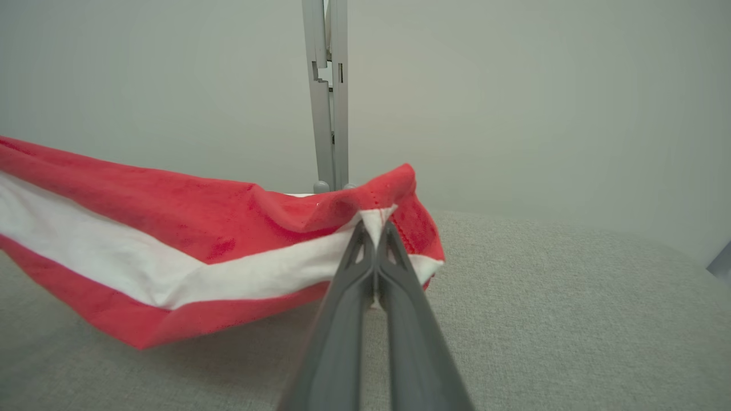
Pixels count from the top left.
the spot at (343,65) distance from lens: 21.5 inches
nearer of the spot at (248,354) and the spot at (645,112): the spot at (248,354)
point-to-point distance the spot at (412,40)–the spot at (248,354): 21.0 inches
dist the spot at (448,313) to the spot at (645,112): 23.5 inches
